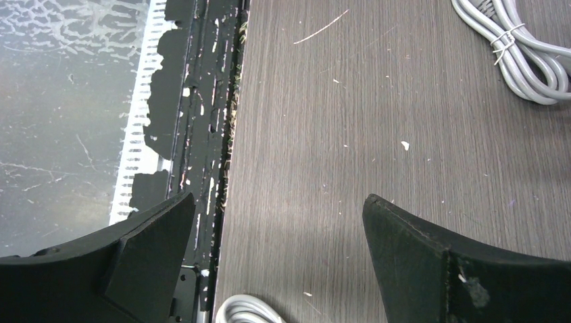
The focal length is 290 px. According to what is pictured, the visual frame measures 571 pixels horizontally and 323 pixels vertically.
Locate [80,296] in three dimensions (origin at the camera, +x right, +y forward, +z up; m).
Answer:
(-0.048, 0.067, -0.032)

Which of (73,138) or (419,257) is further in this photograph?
(73,138)

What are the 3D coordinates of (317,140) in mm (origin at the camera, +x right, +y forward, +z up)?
(35, 326, 23)

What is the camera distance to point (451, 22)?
338 millimetres

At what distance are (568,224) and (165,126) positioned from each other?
42.9cm

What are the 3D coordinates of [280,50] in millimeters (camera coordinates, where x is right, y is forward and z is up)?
(-6, 360, 136)

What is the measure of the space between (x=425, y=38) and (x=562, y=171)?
0.193 metres

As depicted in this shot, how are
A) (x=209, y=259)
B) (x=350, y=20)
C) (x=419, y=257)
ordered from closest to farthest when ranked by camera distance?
(x=419, y=257) < (x=209, y=259) < (x=350, y=20)

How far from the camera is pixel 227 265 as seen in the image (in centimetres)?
30.6

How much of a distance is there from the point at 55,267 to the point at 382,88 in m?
0.330

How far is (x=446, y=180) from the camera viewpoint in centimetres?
29.8

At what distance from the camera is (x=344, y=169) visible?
0.314 m

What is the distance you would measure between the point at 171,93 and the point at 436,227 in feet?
1.123

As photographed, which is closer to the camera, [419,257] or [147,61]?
[419,257]

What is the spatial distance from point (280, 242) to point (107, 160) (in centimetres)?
23.2

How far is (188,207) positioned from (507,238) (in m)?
0.298

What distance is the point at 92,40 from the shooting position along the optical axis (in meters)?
0.396

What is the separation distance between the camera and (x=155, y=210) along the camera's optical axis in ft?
0.381

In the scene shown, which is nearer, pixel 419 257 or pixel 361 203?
pixel 419 257

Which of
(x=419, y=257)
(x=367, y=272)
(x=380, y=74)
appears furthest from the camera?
(x=380, y=74)

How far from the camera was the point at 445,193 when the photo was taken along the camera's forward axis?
29.5 centimetres

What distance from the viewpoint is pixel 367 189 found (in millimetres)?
306

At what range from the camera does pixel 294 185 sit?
31.7cm
